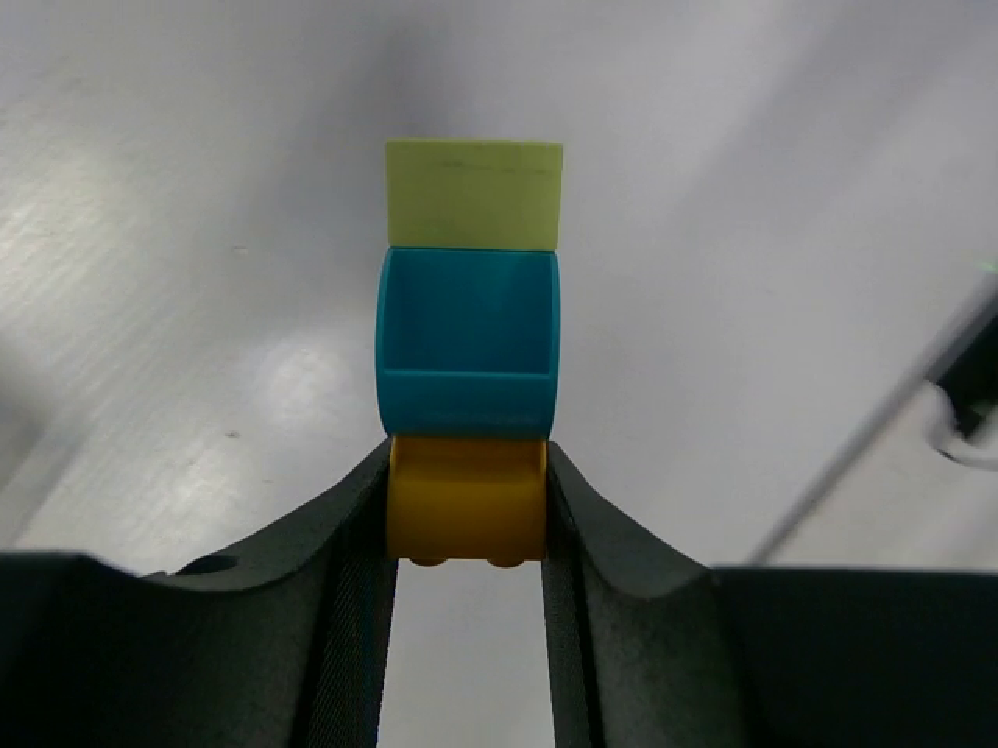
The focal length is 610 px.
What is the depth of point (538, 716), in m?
0.326
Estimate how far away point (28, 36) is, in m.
0.155
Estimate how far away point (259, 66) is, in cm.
17.7
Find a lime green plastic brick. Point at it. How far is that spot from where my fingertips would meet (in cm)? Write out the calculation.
Where the fingertips would meet: at (472, 450), depth ≈ 14.9 cm
Lime green plastic brick: at (459, 194), depth ≈ 10.4 cm
Forward = object depth - fingertip depth = 10.4 - 14.9 = -4.5 cm
Right of the fingertips ≈ -0.1 cm
Down from the fingertips ≈ -4.9 cm
Total distance = √(forward² + right² + down²) = √((-4.5)² + (-0.1)² + (-4.9)²) = 6.7 cm
